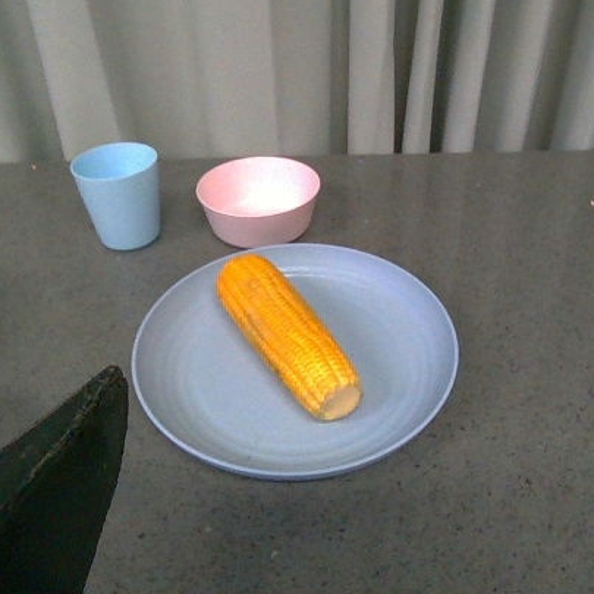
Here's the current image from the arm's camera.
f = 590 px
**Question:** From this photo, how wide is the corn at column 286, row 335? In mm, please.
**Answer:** Roughly 45 millimetres.

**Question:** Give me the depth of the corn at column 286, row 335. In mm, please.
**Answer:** Looks like 383 millimetres.

